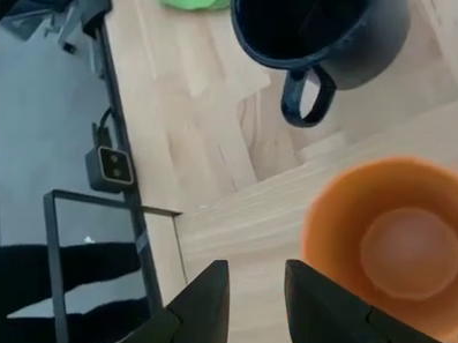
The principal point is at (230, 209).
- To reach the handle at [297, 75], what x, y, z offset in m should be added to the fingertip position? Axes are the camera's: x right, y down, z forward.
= [0.032, -0.102, 0.121]
